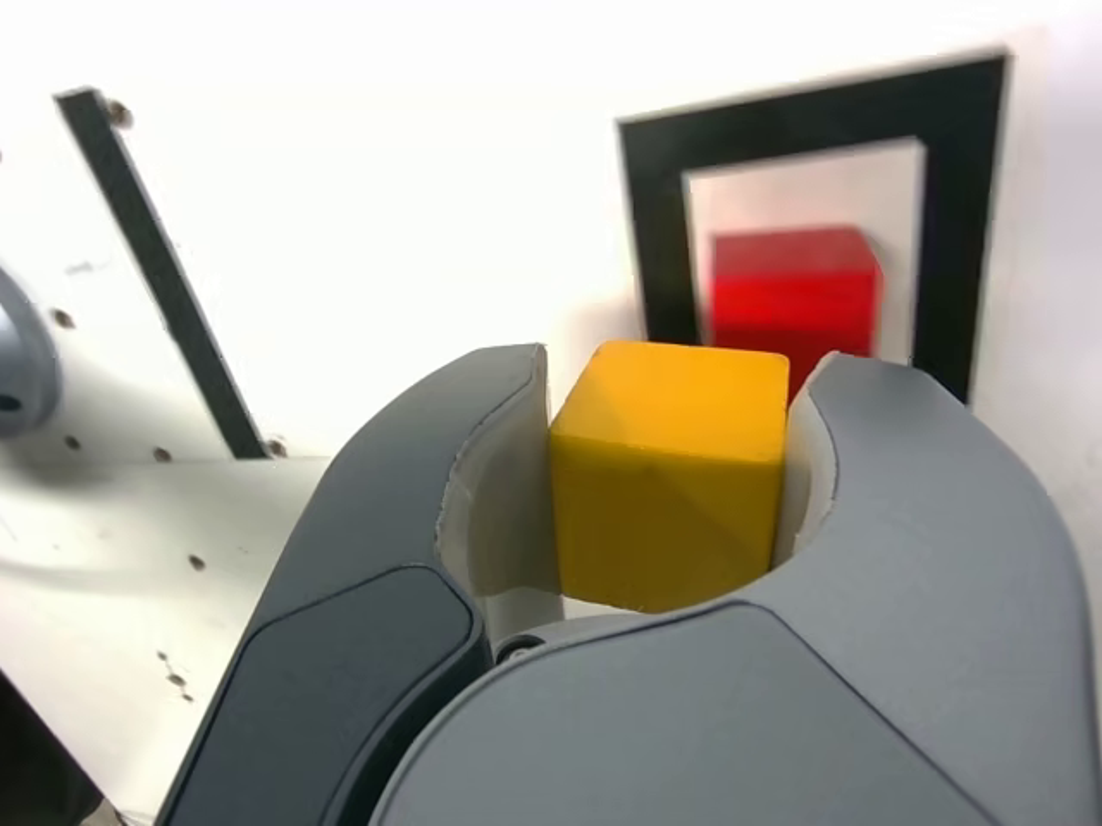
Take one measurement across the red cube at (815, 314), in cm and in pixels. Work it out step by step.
True size ~ 3.8 cm
Edges: (711, 314), (877, 314)
Size in pixels = 877 - 711 = 166 px
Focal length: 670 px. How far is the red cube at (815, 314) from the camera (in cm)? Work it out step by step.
Depth = focal length * true size / size in pixels = 670 * 3.8 / 166 = 15.3 cm
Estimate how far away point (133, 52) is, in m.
0.21
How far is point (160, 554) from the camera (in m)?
0.35
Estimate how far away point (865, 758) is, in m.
0.05
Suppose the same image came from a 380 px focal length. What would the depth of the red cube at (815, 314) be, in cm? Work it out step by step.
Depth = focal length * true size / size in pixels = 380 * 3.8 / 166 = 8.7 cm
